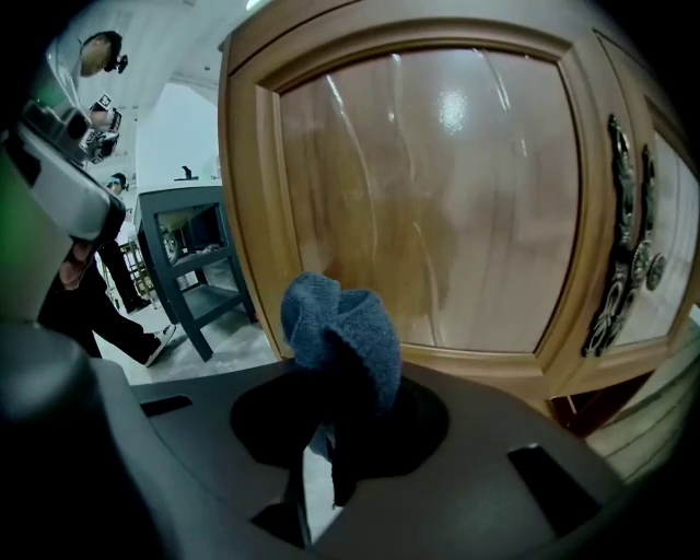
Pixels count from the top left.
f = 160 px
- The glossy wooden cabinet door at pixel column 438, row 187 is how far from the camera in inches?
- 2.7in
- Which is the far one, the point at column 259, row 326 or the point at column 364, row 138?
- the point at column 259, row 326
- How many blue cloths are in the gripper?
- There is one blue cloth in the gripper.
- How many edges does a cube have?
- Twelve edges
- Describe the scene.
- A gripper holds a bunched blue cloth in front of a glossy wooden cabinet with ornate metal handles. To the left, people stand in a bright room near a dark grey table with a lower shelf.
- Does the gap between the lens and the grey table at pixel column 198, row 257 exceed 11in?
- yes
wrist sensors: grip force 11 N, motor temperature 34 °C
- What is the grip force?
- 11 N
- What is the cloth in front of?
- The cloth is in front of a wooden cabinet door.
